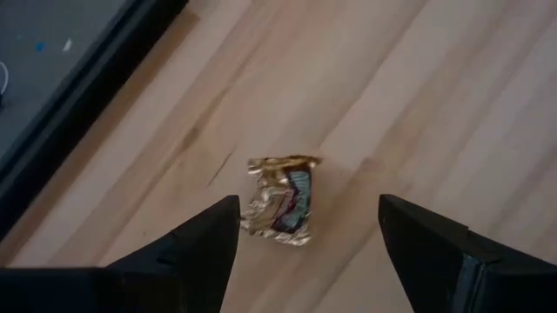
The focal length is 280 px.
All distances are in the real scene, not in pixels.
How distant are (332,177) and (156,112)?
0.12 m

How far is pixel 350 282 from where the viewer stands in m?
0.14

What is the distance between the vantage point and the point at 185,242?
69 millimetres

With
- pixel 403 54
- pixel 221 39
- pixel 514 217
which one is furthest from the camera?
pixel 221 39

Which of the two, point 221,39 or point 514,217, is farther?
point 221,39

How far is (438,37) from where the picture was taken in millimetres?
150

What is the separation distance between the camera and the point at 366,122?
0.15m

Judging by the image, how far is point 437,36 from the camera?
5.89 inches

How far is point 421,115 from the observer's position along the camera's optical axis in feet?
0.47

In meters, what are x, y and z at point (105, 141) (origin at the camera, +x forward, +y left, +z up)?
(0.179, 0.112, 0.011)

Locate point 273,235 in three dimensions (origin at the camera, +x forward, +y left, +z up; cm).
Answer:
(13.7, 0.3, -3.7)

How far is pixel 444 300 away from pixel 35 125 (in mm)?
222

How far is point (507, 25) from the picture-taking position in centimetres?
14.4

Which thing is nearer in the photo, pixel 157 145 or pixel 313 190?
pixel 313 190

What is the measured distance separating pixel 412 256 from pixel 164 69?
173 millimetres

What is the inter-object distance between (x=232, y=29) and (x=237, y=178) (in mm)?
94

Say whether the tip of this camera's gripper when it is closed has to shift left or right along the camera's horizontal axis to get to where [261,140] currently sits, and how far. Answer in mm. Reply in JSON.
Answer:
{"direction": "left", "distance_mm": 21}

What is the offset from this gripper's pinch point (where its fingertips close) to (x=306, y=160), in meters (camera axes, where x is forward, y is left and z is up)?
(0.030, -0.003, 0.018)

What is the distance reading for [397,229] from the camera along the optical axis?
3.58 inches

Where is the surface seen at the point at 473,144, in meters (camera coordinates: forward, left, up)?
(0.137, -0.095, 0.007)

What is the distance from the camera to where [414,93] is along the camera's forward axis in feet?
0.48

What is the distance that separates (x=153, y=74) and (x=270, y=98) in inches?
3.20

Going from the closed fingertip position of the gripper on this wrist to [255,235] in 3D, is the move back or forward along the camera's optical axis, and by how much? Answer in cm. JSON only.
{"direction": "forward", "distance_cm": 2.7}

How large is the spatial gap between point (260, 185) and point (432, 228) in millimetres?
79

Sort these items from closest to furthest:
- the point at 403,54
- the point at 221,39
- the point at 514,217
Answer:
the point at 514,217
the point at 403,54
the point at 221,39

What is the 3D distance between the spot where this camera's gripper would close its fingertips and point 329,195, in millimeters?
39
